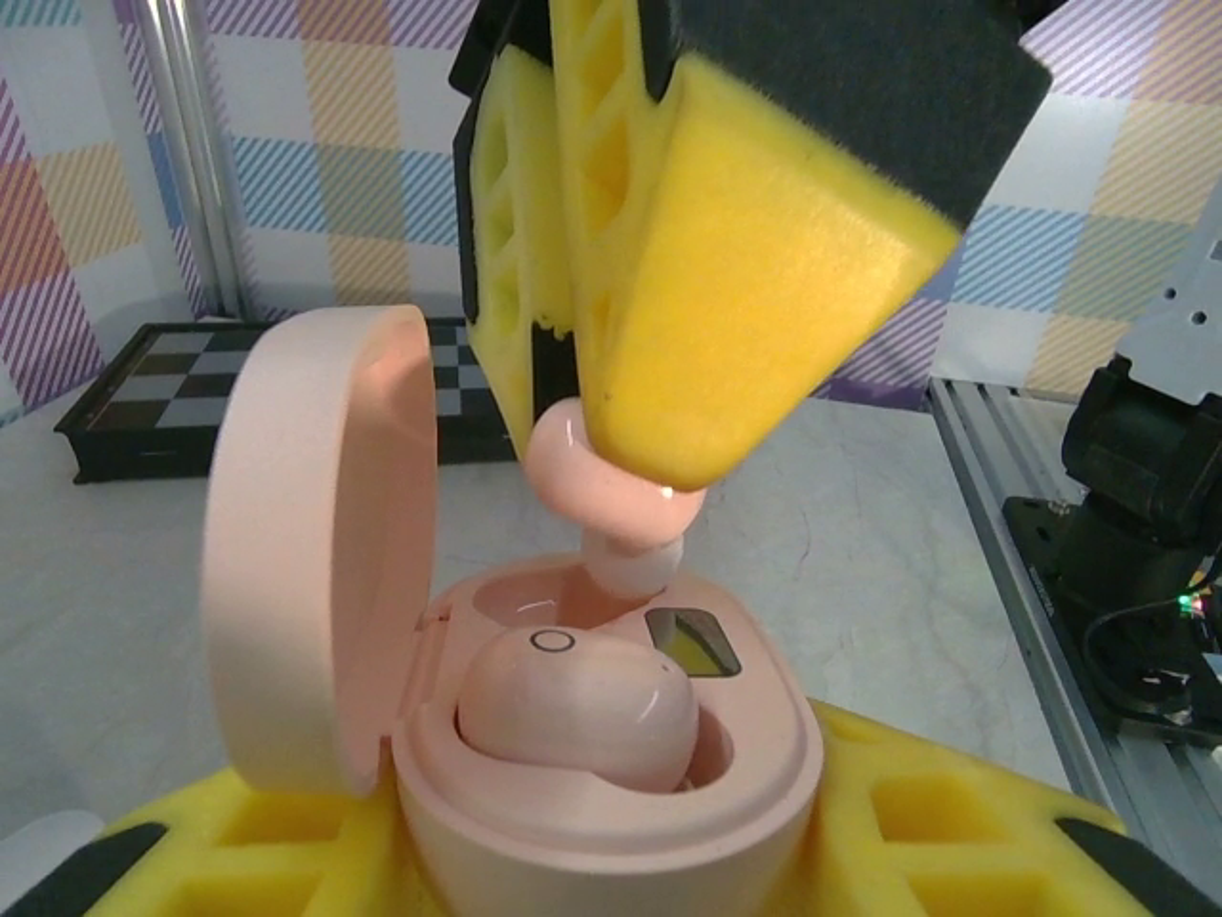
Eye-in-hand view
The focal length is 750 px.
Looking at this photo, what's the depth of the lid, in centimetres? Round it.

5 centimetres

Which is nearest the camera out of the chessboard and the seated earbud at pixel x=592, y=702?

the seated earbud

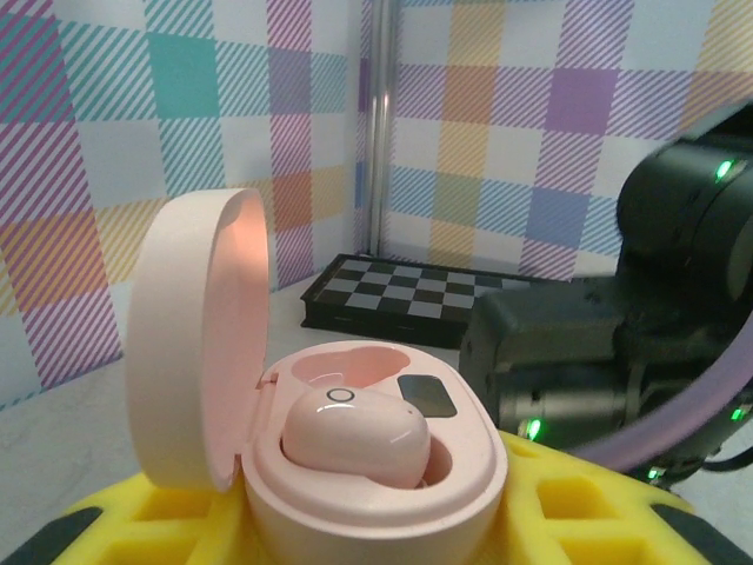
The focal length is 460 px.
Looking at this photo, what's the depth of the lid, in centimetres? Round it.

5 centimetres

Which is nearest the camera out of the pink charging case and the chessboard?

the pink charging case

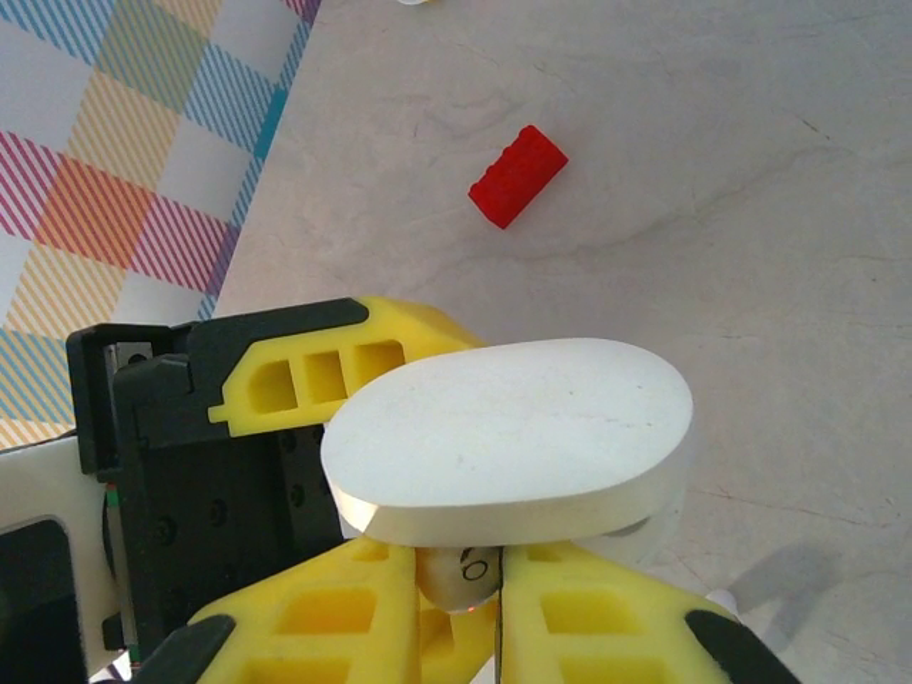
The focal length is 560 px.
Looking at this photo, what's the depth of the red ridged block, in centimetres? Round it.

36 centimetres

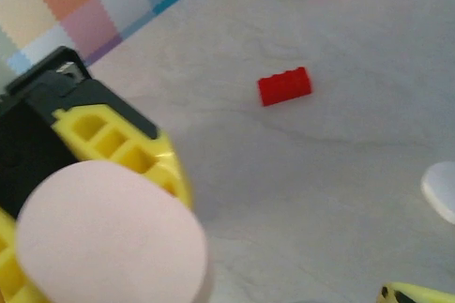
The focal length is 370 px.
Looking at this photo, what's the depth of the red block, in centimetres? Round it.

46 centimetres

